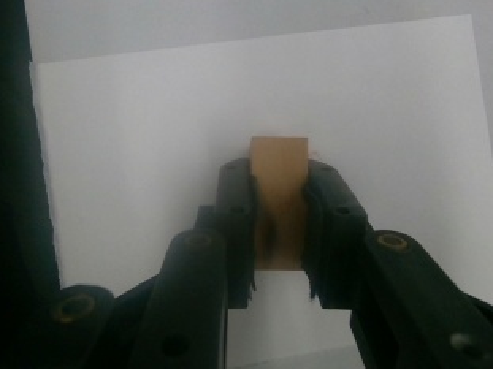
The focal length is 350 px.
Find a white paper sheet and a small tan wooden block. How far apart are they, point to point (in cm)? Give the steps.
White paper sheet: pixel (149, 114), depth: about 11.2 cm
Small tan wooden block: pixel (278, 154), depth: about 9.1 cm
Gap in the image plane: about 4.2 cm
Depth gap = 11.2 - 9.1 = 2.1 cm
Straight-line distance = sqrt(gap in the image plane^2 + depth gap^2) = sqrt(4.2^2 + 2.1^2) = 4.7 cm
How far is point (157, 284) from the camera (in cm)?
6.0
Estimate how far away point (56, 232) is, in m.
0.11
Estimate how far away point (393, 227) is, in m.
0.12
